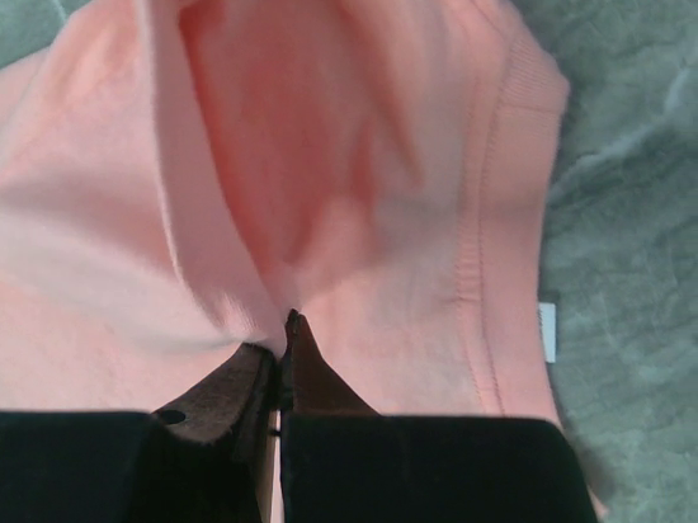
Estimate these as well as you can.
how much further does the gripper need to advance to be level with the collar near (513, 241)
(in m)
Answer: 0.034 m.
Can you confirm the collar near (513, 241) lies to the right of the end effector? (yes/no)
Answer: Yes.
